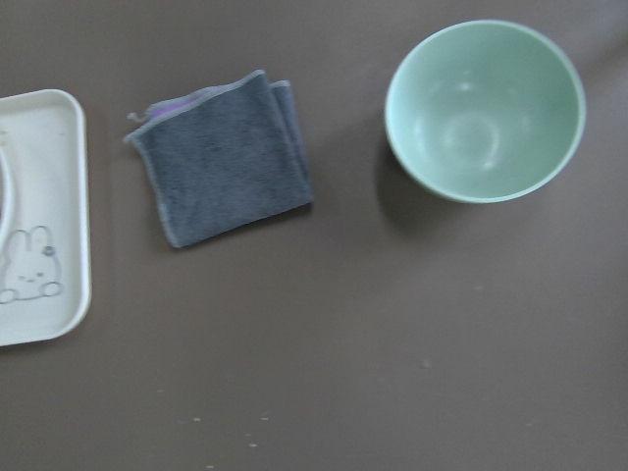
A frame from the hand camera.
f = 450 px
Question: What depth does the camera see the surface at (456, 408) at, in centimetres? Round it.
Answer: 34 cm.

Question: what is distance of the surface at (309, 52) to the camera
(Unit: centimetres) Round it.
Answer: 40 cm.

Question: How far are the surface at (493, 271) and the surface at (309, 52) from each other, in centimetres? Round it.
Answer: 24 cm.

